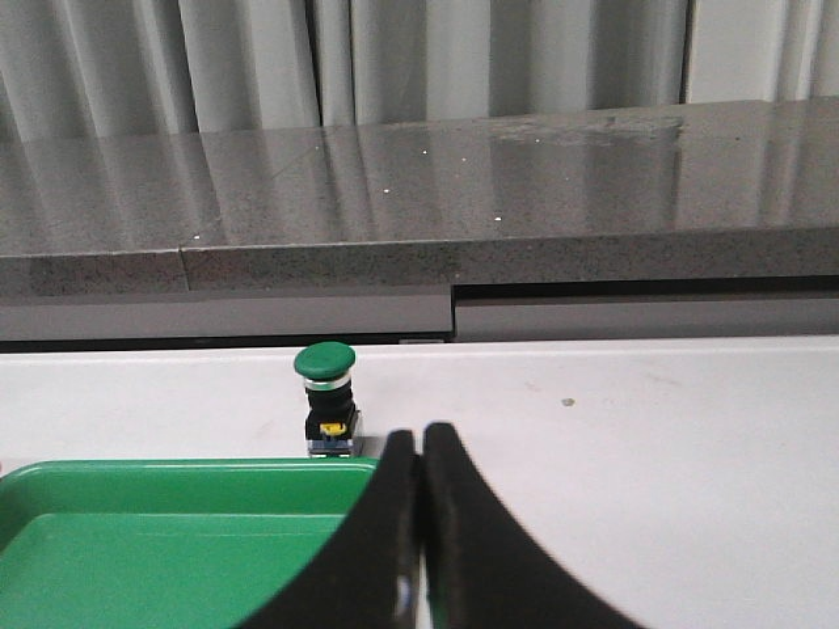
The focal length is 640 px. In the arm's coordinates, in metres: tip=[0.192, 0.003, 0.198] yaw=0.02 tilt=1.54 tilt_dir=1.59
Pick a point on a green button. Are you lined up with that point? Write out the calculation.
Green button: at (324, 361)
Going straight down, the gripper lands: below the picture
Error right in the picture ≈ -0.068 m
Error up in the picture ≈ 0.256 m
Picture right, in the arm's axes = (cos(yaw), sin(yaw)) = (cos(0.02), sin(0.02)) = (1.000, 0.020)
Picture up, in the arm's axes = (-sin(yaw), cos(yaw)) = (-0.020, 1.000)
Move = error right * picture right + error up * picture up = -0.068 * (1.000, 0.020) + 0.256 * (-0.020, 1.000) = (-0.073, 0.255) m
Target = tip + move = (0.192, 0.003) + (-0.073, 0.255) = (0.119, 0.258) m
Length of the move = sqrt((-0.073)^2 + 0.255^2) = 0.265 m
Lined up (within 0.02 m)? 0.265 >= 0.02, so no
